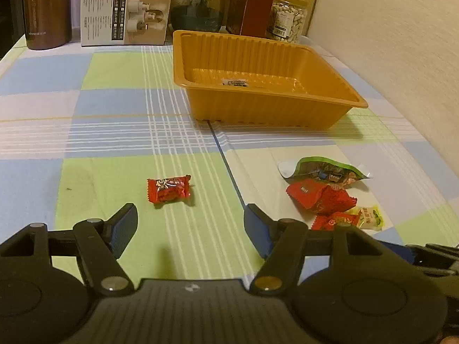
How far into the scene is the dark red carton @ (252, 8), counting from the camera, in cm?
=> The dark red carton @ (252, 8) sits about 53.6 centimetres away.
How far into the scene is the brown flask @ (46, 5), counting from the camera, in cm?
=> The brown flask @ (46, 5) sits about 41.5 centimetres away.
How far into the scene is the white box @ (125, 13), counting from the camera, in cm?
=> The white box @ (125, 13) sits about 46.3 centimetres away.
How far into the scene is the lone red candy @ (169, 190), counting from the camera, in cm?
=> The lone red candy @ (169, 190) sits about 22.9 centimetres away.
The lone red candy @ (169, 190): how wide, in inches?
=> My estimate is 0.8 inches.
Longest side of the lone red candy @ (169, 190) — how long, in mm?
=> 38 millimetres end to end.
